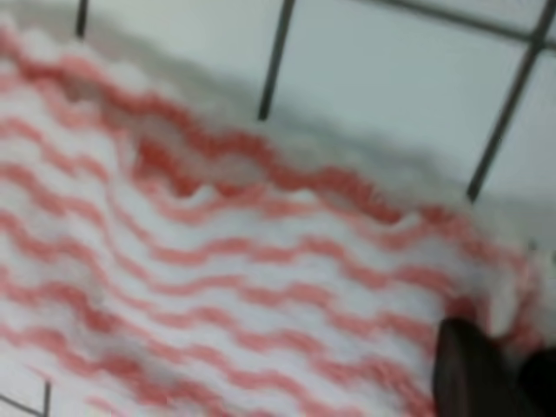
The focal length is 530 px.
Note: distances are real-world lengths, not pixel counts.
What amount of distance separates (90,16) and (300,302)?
85 mm

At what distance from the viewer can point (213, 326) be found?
0.142 meters

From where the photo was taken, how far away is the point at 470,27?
10.3 cm

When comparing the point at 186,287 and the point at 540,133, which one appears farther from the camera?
the point at 186,287

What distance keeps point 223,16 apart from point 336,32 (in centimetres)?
2.5

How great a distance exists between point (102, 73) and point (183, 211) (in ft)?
0.126

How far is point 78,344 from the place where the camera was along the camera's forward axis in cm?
15.9

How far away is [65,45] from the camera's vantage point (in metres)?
0.128

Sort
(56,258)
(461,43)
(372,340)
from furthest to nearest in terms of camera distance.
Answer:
1. (56,258)
2. (372,340)
3. (461,43)

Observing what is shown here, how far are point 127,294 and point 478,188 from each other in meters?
0.094

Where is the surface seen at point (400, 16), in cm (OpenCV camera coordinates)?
(2.6, -4.1, 10.6)

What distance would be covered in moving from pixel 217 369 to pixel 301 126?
7.2cm

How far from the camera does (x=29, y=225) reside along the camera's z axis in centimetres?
14.9

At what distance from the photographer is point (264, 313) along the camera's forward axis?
136 mm

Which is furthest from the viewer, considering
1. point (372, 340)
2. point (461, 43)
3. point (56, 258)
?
point (56, 258)

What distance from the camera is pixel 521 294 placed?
111 mm

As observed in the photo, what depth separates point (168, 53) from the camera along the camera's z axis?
0.402 feet

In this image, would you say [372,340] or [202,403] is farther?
[202,403]

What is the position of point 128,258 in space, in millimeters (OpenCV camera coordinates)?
(-37, 9, 140)

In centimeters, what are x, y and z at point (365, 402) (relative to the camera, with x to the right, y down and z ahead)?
(2.5, 4.6, 13.6)

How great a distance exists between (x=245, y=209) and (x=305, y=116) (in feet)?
0.086

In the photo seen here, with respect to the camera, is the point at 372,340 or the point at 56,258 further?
the point at 56,258

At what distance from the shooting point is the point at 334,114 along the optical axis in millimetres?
116
